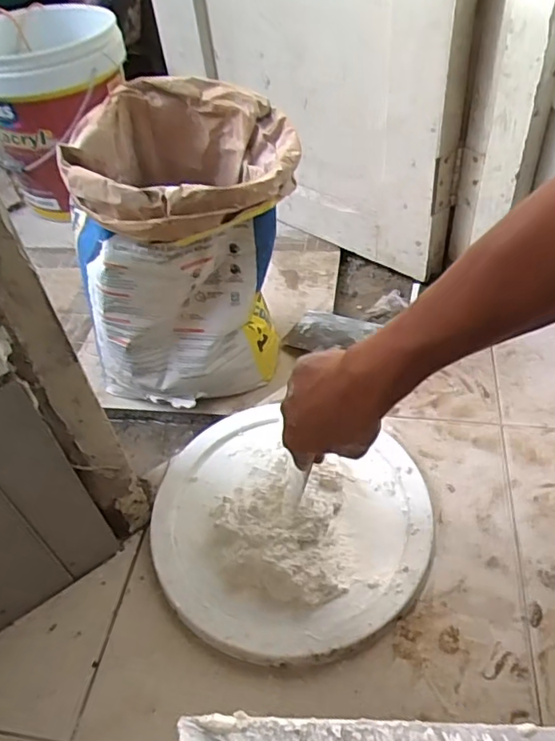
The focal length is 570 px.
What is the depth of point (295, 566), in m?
0.58
